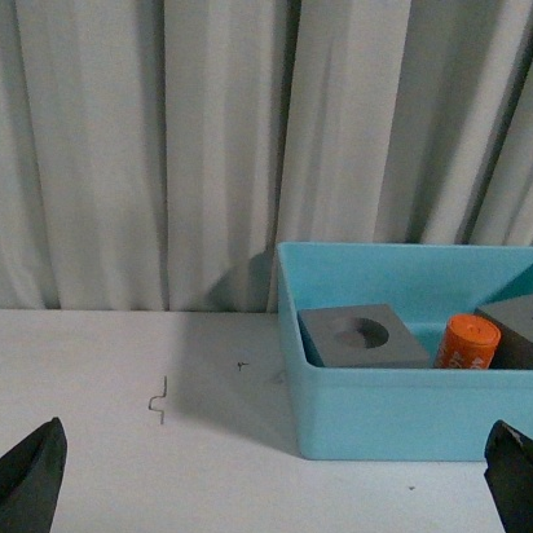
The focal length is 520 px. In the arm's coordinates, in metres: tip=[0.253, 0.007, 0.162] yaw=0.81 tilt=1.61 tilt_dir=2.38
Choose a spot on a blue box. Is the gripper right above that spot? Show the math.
Blue box: pixel (401, 414)
Spot straight below the gripper: below the picture
Offset right in the picture ≈ 0.145 m
Offset up in the picture ≈ 0.245 m
Picture right, in the arm's axes = (cos(yaw), sin(yaw)) = (cos(0.81), sin(0.81)) = (0.689, 0.724)
Picture up, in the arm's axes = (-sin(yaw), cos(yaw)) = (-0.724, 0.689)
Move = offset right · picture right + offset up · picture up = 0.145 · (0.689, 0.724) + 0.245 · (-0.724, 0.689) = (-0.077, 0.274) m
New position = tip + move = (0.253, 0.007) + (-0.077, 0.274) = (0.176, 0.281) m
Distance to move = √((-0.077)² + 0.274²) = 0.285 m
Lined up (within 0.02 m)? 0.285 ≥ 0.02, so no
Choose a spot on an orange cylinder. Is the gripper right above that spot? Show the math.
Orange cylinder: pixel (470, 342)
Spot straight below the gripper: below the picture
Offset right in the picture ≈ 0.215 m
Offset up in the picture ≈ 0.302 m
Picture right, in the arm's axes = (cos(yaw), sin(yaw)) = (cos(0.81), sin(0.81)) = (0.689, 0.724)
Picture up, in the arm's axes = (-sin(yaw), cos(yaw)) = (-0.724, 0.689)
Move = offset right · picture right + offset up · picture up = 0.215 · (0.689, 0.724) + 0.302 · (-0.724, 0.689) = (-0.071, 0.364) m
New position = tip + move = (0.253, 0.007) + (-0.071, 0.364) = (0.182, 0.371) m
Distance to move = √((-0.071)² + 0.364²) = 0.371 m
Lined up (within 0.02 m)? 0.371 ≥ 0.02, so no
